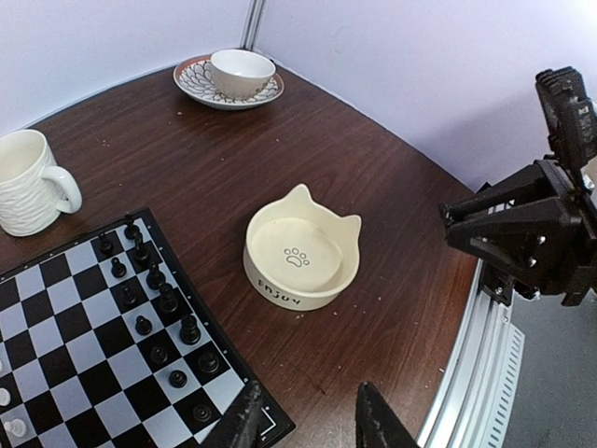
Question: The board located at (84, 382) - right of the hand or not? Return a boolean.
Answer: false

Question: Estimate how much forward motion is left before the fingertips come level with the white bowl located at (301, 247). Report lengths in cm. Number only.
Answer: 26.6

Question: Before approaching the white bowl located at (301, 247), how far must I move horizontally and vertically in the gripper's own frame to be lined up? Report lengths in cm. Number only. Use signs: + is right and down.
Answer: -1.0, 8.1

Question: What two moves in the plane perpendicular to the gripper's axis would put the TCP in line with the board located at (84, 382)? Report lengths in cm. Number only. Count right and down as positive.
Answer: -19.3, 11.3

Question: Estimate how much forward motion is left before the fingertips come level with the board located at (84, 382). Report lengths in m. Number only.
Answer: 0.066

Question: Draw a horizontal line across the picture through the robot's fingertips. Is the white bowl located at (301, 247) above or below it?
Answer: above

